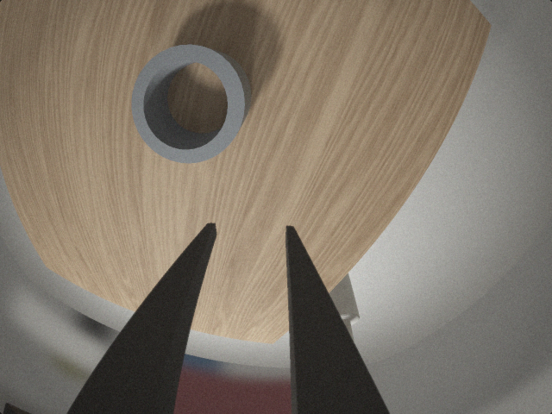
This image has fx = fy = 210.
Give me the range from the camera to the surface at (x=266, y=31). (in centimeters) No need to be exact.
approx. 15 centimeters
The surface at (x=399, y=254) further away than the surface at (x=304, y=200)? (yes/no)
yes
From the viewpoint of this shot, is the surface at (x=184, y=125) under 38 centimeters away? (yes/no)
yes
What's the distance from my viewpoint to the surface at (x=151, y=28) in centimeters? No need to be exact.
approx. 13 centimeters
Estimate how far from the lens the surface at (x=295, y=106) is. (in centimeters) No need to be exact.
approx. 19 centimeters
distance camera the surface at (x=133, y=204)
(in centimeters) No need to be exact.
approx. 26 centimeters
